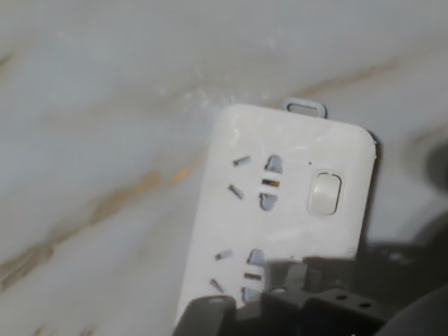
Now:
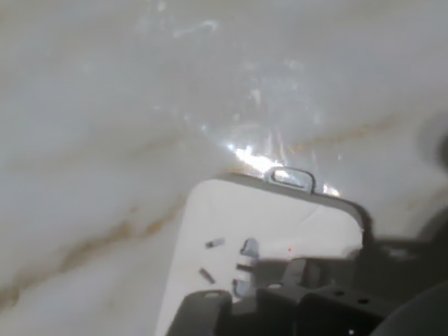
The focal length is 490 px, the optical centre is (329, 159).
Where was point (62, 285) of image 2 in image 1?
[91, 233]
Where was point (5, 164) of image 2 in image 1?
[32, 121]
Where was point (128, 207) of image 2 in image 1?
[153, 155]
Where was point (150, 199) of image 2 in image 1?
[173, 146]
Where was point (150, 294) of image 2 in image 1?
[177, 236]
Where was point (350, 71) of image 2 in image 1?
[356, 18]
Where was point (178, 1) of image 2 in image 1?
out of view
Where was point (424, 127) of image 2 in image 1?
[426, 67]
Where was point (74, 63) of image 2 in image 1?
[95, 22]
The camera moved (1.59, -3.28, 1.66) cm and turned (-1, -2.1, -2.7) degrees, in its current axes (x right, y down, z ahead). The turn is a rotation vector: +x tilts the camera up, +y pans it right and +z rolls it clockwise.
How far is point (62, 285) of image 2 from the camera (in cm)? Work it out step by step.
Match in image 1: (91, 233)
Lens distortion: small
Without the rotation = (91, 233) rotated by (1, 2.1, 2.7) degrees = (110, 212)
Parallax in y = 212 - 285 = -73 px
Pixels from centre = 212 - 159 = 53 px
Depth = (focal length * move down - pixels from centre * move ahead) / parallax = (490 * (-3.28) - 53 * 1.66) / (-73) = (-1607.2 - 87.98) / (-73) = -1695.18 / (-73) = 23.2 cm
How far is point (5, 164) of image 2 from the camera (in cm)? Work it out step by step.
Match in image 1: (32, 121)
Lens distortion: small
Without the rotation = (32, 121) rotated by (1, 2.1, 2.7) degrees = (58, 100)
Parallax in y = 100 - 164 = -64 px
Pixels from centre = 100 - 159 = -59 px
Depth = (focal length * move down - pixels from centre * move ahead) / parallax = (490 * (-3.28) - (-59) * 1.66) / (-64) = (-1607.2 - (-97.94)) / (-64) = -1509.26 / (-64) = 23.6 cm
